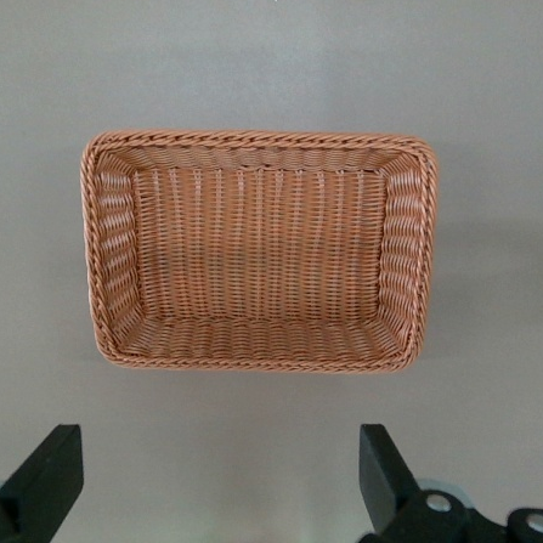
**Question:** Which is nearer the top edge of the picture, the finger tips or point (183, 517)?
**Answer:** The finger tips

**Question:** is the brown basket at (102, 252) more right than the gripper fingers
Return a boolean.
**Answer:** False

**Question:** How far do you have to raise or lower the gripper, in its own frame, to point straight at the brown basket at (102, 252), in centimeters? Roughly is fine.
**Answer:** up: 4

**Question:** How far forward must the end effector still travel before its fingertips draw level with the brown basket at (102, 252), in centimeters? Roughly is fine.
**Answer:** 32

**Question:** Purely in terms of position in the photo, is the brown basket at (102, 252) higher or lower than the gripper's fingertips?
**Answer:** Higher

